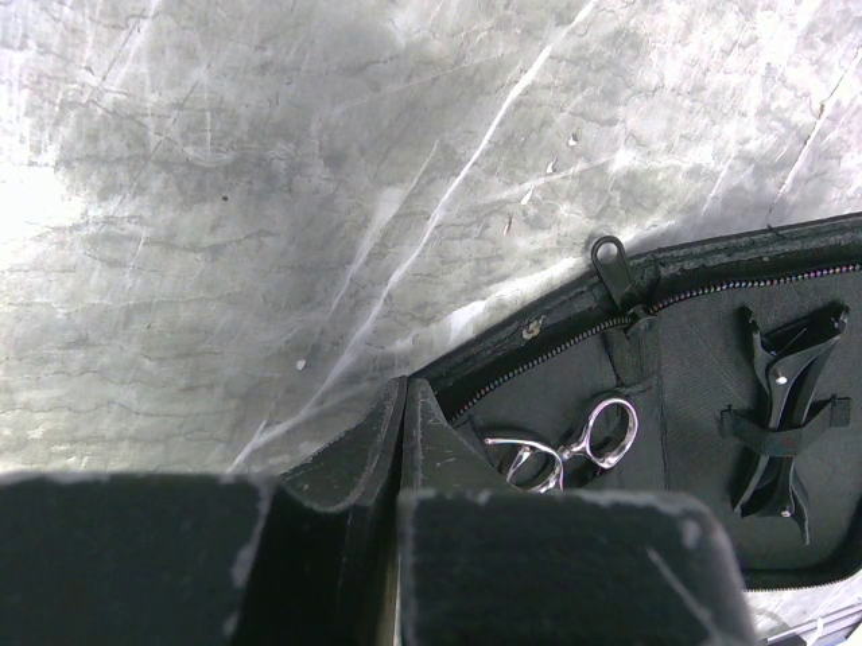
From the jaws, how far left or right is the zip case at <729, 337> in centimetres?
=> Roughly 11.7 cm to the right for the zip case at <729, 337>.
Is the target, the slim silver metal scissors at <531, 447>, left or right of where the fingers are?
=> The answer is right.
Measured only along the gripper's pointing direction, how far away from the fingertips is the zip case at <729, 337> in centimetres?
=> 4.1 cm in the pointing direction.
